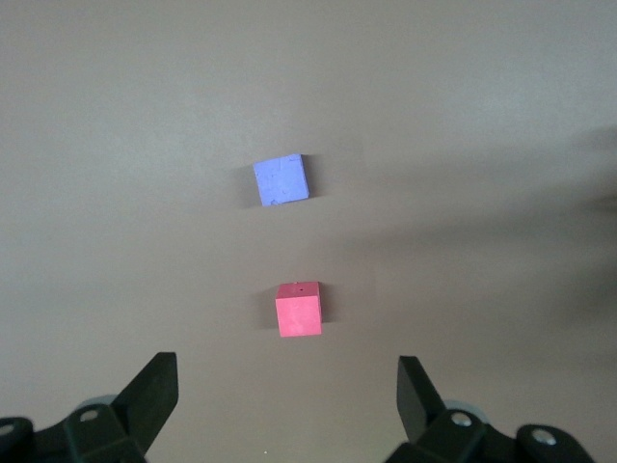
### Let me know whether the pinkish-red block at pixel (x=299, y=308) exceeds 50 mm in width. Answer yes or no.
yes

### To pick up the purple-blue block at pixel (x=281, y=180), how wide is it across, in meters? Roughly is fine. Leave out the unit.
0.06

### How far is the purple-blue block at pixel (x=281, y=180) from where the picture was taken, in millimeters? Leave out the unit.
490

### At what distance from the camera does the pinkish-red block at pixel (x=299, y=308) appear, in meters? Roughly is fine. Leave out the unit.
0.53

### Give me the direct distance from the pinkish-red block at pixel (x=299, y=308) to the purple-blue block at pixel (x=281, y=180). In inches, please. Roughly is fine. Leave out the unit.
7

